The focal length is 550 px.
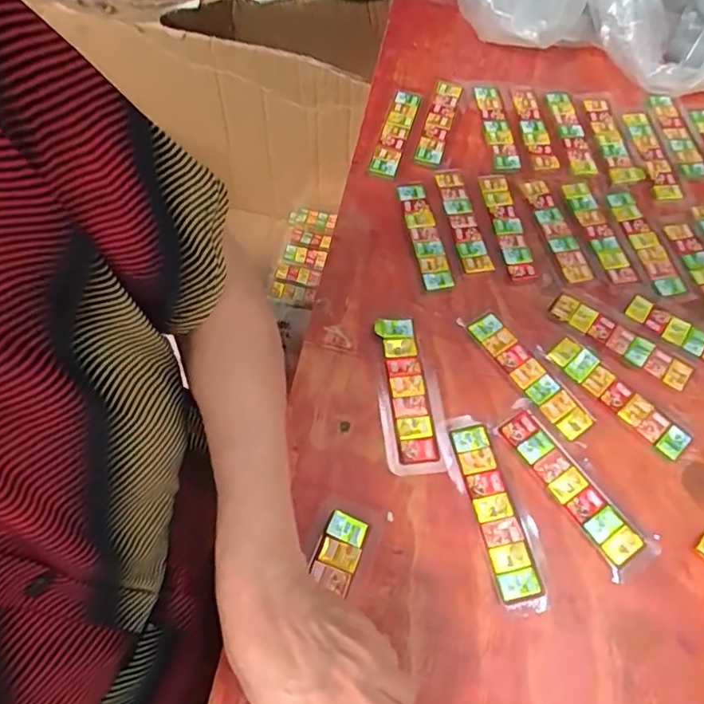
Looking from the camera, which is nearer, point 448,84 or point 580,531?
point 580,531

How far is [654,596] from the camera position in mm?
351

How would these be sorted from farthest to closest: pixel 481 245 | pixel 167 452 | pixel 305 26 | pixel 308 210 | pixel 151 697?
pixel 305 26 → pixel 308 210 → pixel 481 245 → pixel 151 697 → pixel 167 452

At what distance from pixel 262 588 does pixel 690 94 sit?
672mm

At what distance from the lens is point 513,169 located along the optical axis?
0.531 metres

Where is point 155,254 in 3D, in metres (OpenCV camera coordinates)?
(-0.097, -0.048, 0.277)

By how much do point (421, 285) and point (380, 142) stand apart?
17.5 cm

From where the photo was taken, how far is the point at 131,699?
1.129 ft

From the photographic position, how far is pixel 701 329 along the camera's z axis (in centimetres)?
44.8

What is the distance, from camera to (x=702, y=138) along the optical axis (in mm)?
568

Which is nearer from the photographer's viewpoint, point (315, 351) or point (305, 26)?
point (315, 351)

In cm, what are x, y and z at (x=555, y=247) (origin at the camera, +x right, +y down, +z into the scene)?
(18.2, -9.3, 48.7)

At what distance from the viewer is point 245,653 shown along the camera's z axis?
277mm

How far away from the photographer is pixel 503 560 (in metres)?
0.355

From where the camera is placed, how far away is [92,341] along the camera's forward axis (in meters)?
0.275

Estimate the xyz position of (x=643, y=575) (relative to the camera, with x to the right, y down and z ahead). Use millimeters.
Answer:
(196, 150, 355)

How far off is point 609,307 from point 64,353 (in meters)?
0.406

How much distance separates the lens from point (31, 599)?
0.258 m

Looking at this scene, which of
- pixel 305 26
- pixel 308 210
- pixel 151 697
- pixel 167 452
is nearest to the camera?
pixel 167 452

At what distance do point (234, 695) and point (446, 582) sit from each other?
0.480 ft

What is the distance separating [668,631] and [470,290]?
11.26 inches

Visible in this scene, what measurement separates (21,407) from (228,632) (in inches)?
6.04

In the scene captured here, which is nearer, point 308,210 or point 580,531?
point 580,531
